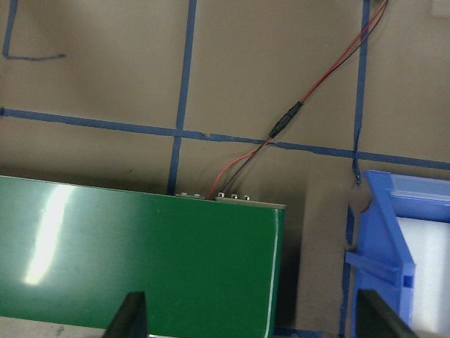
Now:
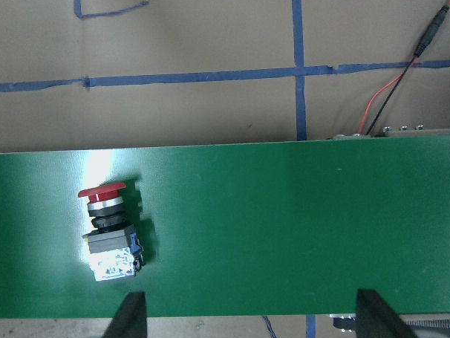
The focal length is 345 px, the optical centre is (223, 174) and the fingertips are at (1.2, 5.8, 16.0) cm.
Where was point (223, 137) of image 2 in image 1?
[107, 177]
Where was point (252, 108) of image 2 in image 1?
[135, 157]
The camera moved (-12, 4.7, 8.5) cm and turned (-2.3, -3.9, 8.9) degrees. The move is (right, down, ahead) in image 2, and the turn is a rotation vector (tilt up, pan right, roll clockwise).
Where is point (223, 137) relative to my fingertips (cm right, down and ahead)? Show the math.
Match in image 1: (107, 177)
Lens distortion: small
With the camera's turn undone = (107, 177) rotated by (2.3, 3.9, -8.9) degrees = (133, 179)
Disparity in x = 133 − 223 = -90 px
Pixels from centre = 133 − 223 = -90 px
Depth = (focal length × move right − pixels from centre × move ahead) / disparity = (345 × (-12) − (-90) × 8.5) / (-90) = (-4140 − (-765)) / (-90) = -3375 / (-90) = 37.5 cm
Right of the camera = (x − centre x) × depth / focal length = (223 − 223) × 37.5 / 345 = 0.0 cm
Down from the camera = (y − centre y) × depth / focal length = (137 − 174) × 37.5 / 345 = -4.0 cm
From the fingertips = (right, down, depth) − fingertips = (0.0, -4.0, 37.5) − (1.2, 5.8, 16.0) = (-1.2, -9.8, 21.5) cm
Would the fingertips close on that exact spot? no
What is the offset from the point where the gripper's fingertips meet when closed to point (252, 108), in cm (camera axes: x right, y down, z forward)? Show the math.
Match in image 1: (135, 157)
Lens distortion: small
With the camera's turn undone = (135, 157) rotated by (2.3, 3.9, -8.9) degrees = (157, 155)
Disparity in x = 157 − 252 = -95 px
Pixels from centre = 157 − 223 = -66 px
Depth = (focal length × move right − pixels from centre × move ahead) / disparity = (345 × (-12) − (-66) × 8.5) / (-95) = (-4140 − (-561)) / (-95) = -3579 / (-95) = 37.7 cm
Right of the camera = (x − centre x) × depth / focal length = (252 − 223) × 37.7 / 345 = 3.2 cm
Down from the camera = (y − centre y) × depth / focal length = (108 − 174) × 37.7 / 345 = -7.2 cm
From the fingertips = (right, down, depth) − fingertips = (3.2, -7.2, 37.7) − (1.2, 5.8, 16.0) = (2.0, -13.0, 21.7) cm
Would the fingertips close on that exact spot? no
